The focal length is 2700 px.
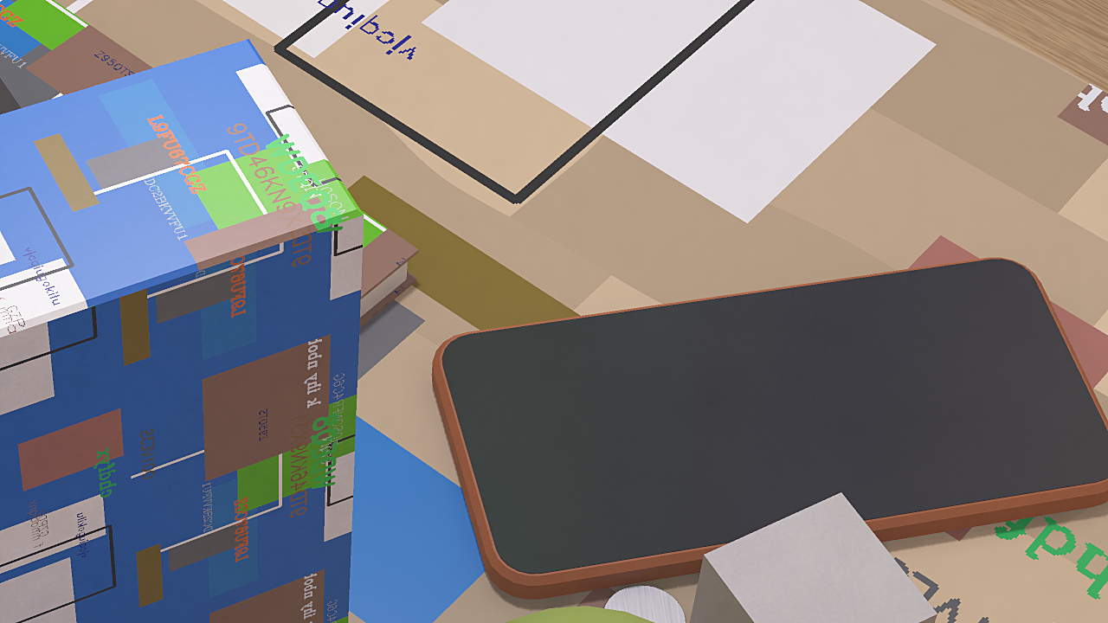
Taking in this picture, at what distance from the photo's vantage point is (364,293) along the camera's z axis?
61.3 cm

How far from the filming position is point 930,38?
70.0cm

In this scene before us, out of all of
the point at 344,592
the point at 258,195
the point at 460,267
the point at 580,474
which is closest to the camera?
the point at 258,195

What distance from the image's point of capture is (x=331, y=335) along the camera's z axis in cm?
40.7

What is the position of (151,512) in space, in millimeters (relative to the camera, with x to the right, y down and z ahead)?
(-62, 31, 417)

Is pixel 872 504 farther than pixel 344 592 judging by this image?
Yes

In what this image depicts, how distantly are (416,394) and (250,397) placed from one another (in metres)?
0.20

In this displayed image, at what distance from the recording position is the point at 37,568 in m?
0.41

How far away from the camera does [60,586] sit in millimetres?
419

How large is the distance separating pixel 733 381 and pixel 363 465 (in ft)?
0.28

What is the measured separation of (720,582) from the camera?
542 millimetres

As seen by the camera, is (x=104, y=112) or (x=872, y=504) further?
(x=872, y=504)

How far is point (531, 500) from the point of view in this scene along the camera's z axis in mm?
582

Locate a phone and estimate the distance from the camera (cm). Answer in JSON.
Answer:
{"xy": [766, 421], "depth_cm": 60.1}

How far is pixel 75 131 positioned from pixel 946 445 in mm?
265

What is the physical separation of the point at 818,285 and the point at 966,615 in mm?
90

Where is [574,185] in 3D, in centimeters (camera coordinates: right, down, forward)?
(0.5, -3.1, 65.5)

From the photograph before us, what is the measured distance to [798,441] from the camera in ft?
1.96
